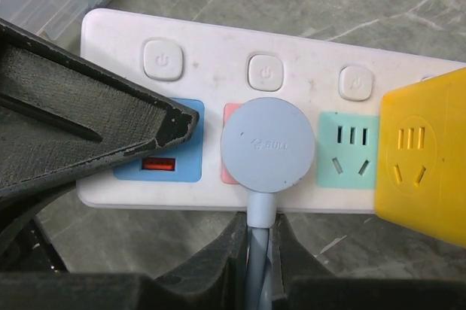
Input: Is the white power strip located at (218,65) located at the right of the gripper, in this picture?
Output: no
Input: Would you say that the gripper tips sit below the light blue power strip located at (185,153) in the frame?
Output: yes
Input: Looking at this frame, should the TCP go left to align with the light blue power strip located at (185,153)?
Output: yes
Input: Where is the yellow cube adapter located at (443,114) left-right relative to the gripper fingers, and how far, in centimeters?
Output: right: 6.3 cm
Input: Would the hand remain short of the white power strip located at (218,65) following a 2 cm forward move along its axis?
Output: yes
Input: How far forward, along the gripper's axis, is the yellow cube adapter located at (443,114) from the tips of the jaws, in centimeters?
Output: 0.6 cm
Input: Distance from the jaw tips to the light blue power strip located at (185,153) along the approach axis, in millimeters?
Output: 11 mm
